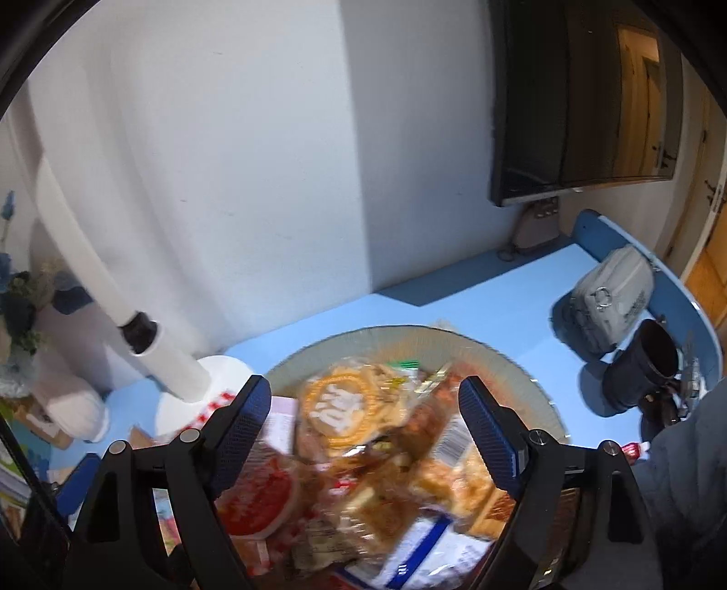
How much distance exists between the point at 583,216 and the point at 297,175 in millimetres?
483

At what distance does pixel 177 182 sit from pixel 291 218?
123 mm

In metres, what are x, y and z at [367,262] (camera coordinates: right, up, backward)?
(0.005, 0.040, -0.342)

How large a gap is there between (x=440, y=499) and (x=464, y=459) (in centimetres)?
2.9

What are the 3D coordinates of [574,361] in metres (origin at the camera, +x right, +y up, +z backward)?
(0.256, -0.078, -0.260)

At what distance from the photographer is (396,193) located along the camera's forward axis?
0.961 ft

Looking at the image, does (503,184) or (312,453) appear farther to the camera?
(503,184)

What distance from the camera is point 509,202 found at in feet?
0.72

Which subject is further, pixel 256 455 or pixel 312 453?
pixel 312 453

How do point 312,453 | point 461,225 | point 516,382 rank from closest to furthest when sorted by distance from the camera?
point 312,453 → point 516,382 → point 461,225

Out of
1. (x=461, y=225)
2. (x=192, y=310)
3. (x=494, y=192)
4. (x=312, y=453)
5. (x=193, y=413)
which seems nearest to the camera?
(x=312, y=453)

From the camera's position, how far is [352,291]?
1.193 ft

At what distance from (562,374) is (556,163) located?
0.759 ft

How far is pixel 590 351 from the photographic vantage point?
26.2cm

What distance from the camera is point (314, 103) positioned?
0.20 metres

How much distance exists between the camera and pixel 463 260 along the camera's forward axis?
411 millimetres

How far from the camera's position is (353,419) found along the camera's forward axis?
0.17m

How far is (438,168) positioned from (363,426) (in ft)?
0.90

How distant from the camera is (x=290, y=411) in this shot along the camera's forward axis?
18.7cm

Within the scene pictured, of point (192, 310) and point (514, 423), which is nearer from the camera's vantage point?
point (514, 423)

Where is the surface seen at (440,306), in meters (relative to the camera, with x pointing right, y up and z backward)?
(0.099, -0.015, -0.351)

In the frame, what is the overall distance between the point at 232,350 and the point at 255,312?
6.7 cm

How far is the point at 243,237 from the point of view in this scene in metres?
0.26
